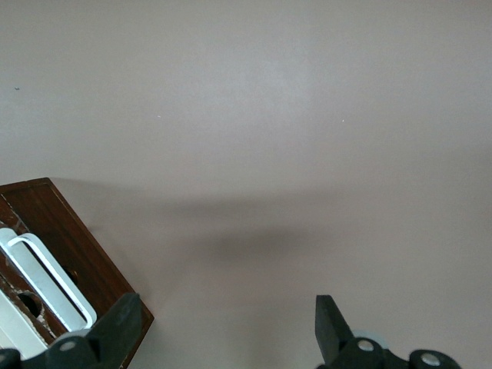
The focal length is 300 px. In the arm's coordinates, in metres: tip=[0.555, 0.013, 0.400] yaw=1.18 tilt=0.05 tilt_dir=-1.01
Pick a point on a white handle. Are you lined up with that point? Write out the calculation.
White handle: at (46, 280)
Where the gripper would land: (246, 171)
Gap right in the image ≈ -0.290 m
Gap up in the image ≈ -0.134 m
Image right, in the arm's axes = (cos(yaw), sin(yaw)) = (cos(1.18), sin(1.18)) = (0.381, 0.925)
Image up, in the arm's axes = (-sin(yaw), cos(yaw)) = (-0.925, 0.381)
Move = gap right * image right + gap up * image up = -0.290 * (0.381, 0.925) + (-0.134) * (-0.925, 0.381) = (0.013, -0.319) m
New position = tip + move = (0.555, 0.013) + (0.013, -0.319) = (0.568, -0.306) m
Length of the move = sqrt(0.013^2 + (-0.319)^2) = 0.319 m
Lined up (within 0.02 m)? 0.319 >= 0.02, so no
